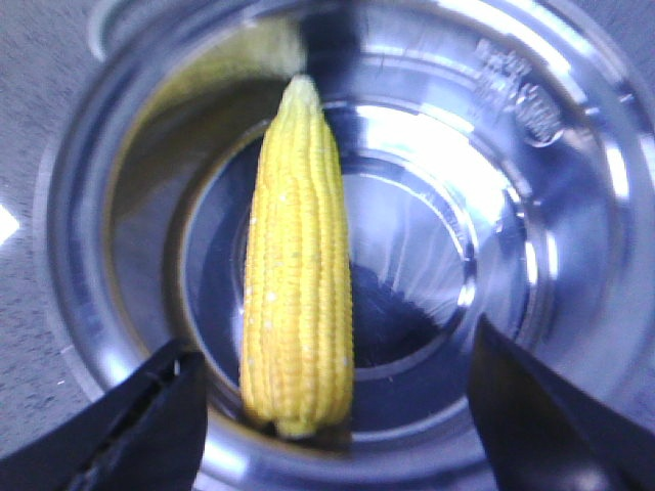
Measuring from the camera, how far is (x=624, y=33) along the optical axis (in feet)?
1.22

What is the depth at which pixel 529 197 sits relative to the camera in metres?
0.24

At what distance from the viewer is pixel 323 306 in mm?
211

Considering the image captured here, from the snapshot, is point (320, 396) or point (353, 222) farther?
point (353, 222)

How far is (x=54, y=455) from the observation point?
0.231 ft

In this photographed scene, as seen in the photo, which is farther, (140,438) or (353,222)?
(353,222)

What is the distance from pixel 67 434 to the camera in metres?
0.08

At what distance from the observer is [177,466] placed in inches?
3.91

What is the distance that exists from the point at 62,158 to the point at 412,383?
18.6 cm

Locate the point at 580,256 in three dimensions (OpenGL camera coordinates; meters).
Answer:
(0.105, -0.009, -0.209)

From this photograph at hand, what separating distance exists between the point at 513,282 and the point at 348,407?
10.3 cm

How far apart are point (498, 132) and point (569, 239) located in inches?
2.43

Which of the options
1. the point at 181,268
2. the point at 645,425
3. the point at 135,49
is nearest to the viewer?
the point at 135,49

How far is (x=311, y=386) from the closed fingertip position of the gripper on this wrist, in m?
0.09

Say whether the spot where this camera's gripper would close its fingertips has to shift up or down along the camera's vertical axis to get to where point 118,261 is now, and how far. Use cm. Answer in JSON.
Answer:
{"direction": "up", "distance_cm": 2.1}

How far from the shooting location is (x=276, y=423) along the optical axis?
0.635 ft

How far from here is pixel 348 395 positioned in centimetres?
20.8

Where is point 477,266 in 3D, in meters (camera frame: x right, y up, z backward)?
(0.080, -0.017, -0.265)

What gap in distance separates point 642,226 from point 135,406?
0.18m

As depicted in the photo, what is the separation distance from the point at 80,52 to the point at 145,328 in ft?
0.91

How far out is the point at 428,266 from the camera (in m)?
0.28

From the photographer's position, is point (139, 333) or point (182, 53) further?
point (182, 53)

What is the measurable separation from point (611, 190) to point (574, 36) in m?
0.06

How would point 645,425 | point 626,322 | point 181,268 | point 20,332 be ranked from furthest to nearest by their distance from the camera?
point 20,332 > point 645,425 > point 181,268 > point 626,322

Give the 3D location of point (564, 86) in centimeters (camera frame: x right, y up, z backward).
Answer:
(9.9, 6.1, -20.9)

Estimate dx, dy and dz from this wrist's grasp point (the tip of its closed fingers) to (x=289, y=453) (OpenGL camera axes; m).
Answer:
(-0.015, -0.043, -0.055)

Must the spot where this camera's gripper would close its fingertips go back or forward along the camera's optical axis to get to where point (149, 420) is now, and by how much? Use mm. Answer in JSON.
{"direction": "back", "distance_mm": 30}
